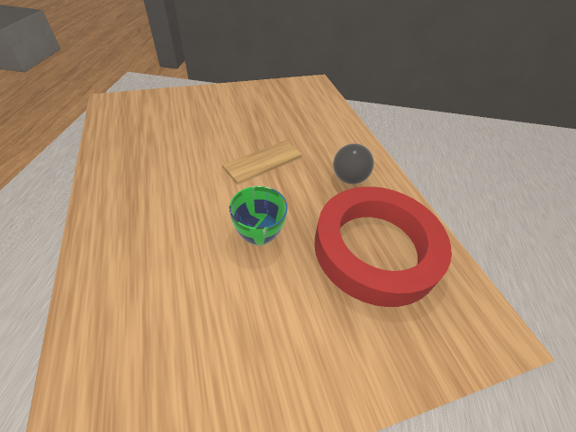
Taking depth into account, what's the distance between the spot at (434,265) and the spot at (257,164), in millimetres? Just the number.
205
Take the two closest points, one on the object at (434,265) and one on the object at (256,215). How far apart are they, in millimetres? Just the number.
28
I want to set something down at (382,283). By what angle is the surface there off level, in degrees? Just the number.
0
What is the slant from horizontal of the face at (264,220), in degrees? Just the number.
0
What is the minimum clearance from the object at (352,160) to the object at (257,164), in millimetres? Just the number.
43
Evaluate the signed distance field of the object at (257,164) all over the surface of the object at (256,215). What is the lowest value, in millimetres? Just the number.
46
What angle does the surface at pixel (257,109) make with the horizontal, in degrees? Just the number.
0
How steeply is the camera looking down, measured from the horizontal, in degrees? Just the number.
49
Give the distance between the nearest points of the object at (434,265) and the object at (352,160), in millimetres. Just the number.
16
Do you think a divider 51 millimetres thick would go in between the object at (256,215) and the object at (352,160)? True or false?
true
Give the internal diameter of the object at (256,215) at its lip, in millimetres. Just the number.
47
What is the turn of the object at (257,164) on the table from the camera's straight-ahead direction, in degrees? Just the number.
50
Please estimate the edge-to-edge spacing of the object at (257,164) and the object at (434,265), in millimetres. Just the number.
84
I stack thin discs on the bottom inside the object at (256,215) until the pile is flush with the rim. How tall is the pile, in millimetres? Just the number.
29
